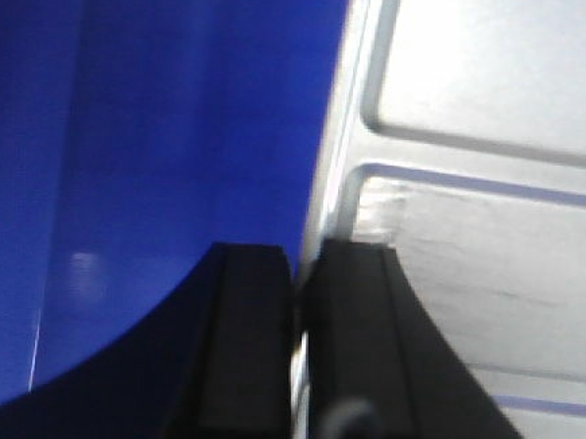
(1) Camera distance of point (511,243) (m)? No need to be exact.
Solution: 0.13 metres.
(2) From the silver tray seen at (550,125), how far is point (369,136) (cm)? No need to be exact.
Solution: 3 centimetres.
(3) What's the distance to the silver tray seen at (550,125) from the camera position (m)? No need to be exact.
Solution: 0.12 metres.
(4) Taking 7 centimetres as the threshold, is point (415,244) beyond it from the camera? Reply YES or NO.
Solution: YES.
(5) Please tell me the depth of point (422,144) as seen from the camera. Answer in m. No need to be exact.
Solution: 0.12 metres.
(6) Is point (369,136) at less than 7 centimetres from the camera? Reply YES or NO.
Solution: NO.
